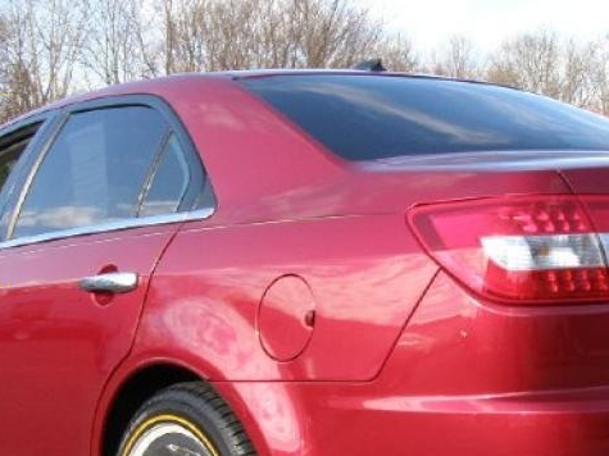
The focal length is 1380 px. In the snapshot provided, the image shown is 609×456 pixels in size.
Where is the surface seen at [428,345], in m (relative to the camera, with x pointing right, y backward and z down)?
(0.26, -2.87, 0.24)

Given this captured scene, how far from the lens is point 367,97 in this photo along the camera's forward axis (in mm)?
3900

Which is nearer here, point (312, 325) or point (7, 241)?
point (312, 325)

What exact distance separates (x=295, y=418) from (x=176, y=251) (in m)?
0.66

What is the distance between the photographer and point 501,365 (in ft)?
9.12

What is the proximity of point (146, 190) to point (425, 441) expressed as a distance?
4.37 ft

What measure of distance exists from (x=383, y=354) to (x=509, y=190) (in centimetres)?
44

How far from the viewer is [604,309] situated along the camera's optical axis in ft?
9.31

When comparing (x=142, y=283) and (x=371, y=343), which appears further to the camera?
(x=142, y=283)

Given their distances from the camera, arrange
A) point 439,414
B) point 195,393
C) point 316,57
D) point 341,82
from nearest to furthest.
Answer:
point 439,414
point 195,393
point 341,82
point 316,57

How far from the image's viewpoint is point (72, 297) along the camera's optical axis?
3843 millimetres

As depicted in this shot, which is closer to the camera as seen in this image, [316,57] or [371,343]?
[371,343]

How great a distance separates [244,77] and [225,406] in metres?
1.04

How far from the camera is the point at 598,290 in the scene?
2.84m

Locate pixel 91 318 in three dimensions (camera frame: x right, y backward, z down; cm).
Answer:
(-57, -374, 24)

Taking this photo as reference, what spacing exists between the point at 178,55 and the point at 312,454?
121 ft

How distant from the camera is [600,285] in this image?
2849 mm

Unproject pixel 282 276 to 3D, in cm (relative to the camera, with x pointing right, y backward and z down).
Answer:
(-5, -318, 11)

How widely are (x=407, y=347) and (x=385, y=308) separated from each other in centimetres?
10

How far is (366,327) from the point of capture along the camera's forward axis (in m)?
2.97

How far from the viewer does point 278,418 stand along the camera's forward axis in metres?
3.11

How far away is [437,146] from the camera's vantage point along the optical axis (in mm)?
3531

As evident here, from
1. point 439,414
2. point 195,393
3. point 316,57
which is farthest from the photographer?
point 316,57
